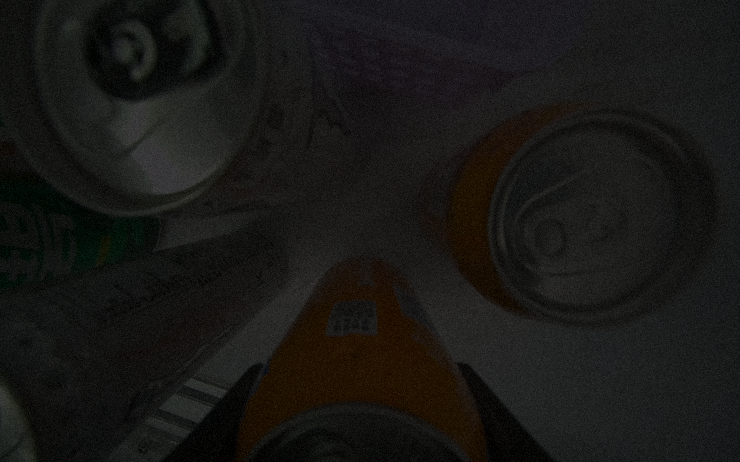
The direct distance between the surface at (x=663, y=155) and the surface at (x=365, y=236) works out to 6 in.
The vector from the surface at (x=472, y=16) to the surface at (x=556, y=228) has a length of 6 in.
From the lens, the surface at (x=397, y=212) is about 7 in away.
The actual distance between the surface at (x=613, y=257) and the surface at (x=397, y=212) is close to 5 in.
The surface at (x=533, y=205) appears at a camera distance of 3 in.
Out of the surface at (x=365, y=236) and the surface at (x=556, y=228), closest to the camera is the surface at (x=556, y=228).
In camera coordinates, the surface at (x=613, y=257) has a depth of 3 in.
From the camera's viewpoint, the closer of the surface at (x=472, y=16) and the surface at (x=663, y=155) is the surface at (x=663, y=155).
